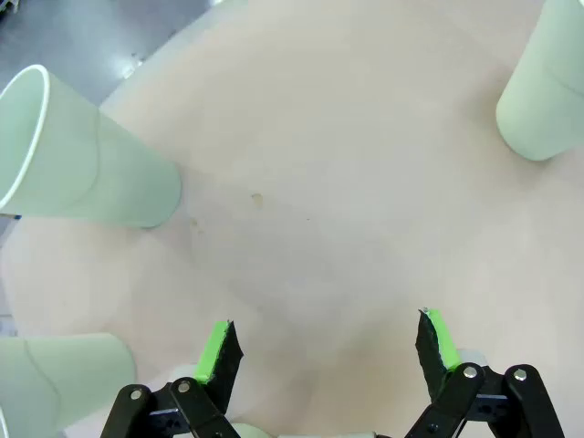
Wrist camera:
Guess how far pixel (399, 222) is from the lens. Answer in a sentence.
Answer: From where the picture was taken, pixel (399, 222) is about 24.1 cm away.
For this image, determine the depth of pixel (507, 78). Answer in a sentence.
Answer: Seen from the camera, pixel (507, 78) lies at a depth of 23.2 cm.
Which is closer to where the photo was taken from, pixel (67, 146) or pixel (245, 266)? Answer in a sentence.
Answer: Out of pixel (67, 146) and pixel (245, 266), closest to the camera is pixel (67, 146).
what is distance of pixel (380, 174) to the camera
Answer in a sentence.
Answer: The photo places pixel (380, 174) at a depth of 24.8 cm.
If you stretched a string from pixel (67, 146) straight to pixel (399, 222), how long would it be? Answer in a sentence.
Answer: The direct distance between pixel (67, 146) and pixel (399, 222) works out to 22.4 cm.
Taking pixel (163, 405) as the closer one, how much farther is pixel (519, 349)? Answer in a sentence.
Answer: Along the optical axis, pixel (519, 349) lies beyond pixel (163, 405) by 11.9 cm.
